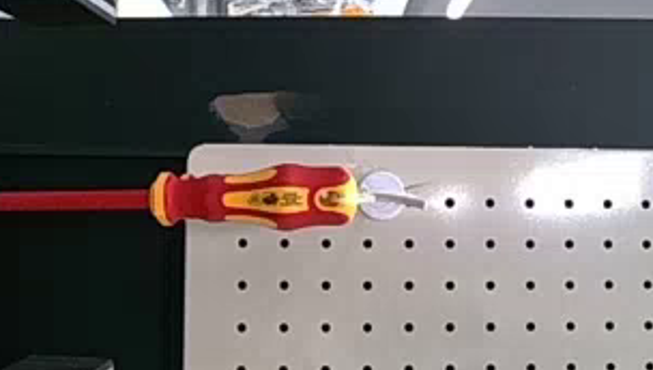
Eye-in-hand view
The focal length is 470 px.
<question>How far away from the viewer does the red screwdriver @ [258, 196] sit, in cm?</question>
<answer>23.0</answer>
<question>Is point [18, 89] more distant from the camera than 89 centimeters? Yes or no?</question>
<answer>no</answer>
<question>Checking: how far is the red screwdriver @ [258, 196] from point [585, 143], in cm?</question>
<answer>27.1</answer>
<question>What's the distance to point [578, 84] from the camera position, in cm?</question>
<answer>36.4</answer>
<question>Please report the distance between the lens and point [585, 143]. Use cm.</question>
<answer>35.7</answer>
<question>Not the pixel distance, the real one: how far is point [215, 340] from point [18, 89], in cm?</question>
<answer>24.3</answer>
